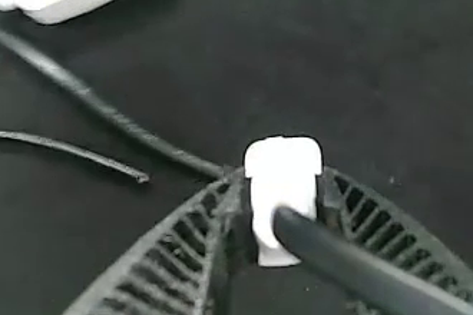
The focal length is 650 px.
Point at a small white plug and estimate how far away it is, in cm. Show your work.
Pixel: (283, 165)
Edges: (251, 201), (323, 201)
Span in the image = 323 - 251 = 72 px
Real span ≈ 1.4 cm
Distance from the camera = focal length × real span / span in the image = 650 × 1.4 / 72 = 12.6 cm
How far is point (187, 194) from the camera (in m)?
0.204
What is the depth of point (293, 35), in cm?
21.8
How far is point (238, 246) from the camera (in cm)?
11.6
